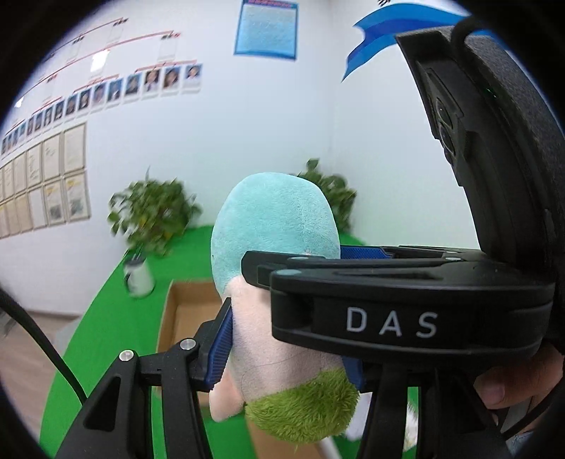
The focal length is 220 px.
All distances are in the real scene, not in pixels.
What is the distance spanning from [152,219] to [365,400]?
0.999 meters

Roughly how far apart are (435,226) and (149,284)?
3.165 ft

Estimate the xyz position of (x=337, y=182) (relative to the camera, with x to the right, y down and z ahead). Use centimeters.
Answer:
(28.4, -33.9, 112.0)

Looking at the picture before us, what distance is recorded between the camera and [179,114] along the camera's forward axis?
94.1cm

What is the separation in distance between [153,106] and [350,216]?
131.4 cm

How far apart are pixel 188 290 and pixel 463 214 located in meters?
0.833

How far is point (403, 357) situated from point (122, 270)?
91.1cm

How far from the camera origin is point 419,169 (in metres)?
0.659

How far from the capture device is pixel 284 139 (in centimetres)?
115.3

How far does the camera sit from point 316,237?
12.3cm

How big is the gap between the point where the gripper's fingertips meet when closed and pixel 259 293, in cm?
3.0

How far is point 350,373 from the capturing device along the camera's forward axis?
71 mm

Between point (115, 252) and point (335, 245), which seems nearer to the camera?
point (335, 245)

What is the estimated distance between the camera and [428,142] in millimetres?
587

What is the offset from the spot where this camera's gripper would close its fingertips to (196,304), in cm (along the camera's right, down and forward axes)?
(-22.8, 11.9, 38.1)

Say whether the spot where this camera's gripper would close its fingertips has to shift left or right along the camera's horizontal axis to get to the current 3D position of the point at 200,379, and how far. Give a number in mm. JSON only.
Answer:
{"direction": "left", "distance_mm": 29}

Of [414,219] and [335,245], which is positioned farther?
[414,219]

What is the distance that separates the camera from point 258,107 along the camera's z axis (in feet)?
3.429

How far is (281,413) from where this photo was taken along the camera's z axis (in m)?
0.085

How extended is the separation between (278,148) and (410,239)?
33.94 inches

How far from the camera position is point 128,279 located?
0.493 metres

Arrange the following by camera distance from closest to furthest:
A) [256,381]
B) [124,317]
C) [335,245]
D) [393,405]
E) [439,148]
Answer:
[393,405], [256,381], [335,245], [124,317], [439,148]

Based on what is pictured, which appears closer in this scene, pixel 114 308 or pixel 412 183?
pixel 114 308

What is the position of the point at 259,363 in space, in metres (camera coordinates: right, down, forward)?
(-0.012, 0.058, 0.094)

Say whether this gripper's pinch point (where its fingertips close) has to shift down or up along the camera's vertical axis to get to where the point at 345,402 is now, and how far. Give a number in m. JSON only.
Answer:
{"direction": "down", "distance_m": 0.050}

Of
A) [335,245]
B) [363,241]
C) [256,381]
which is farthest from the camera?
[363,241]

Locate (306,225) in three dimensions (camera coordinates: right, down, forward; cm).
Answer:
(1.3, -1.1, 12.4)
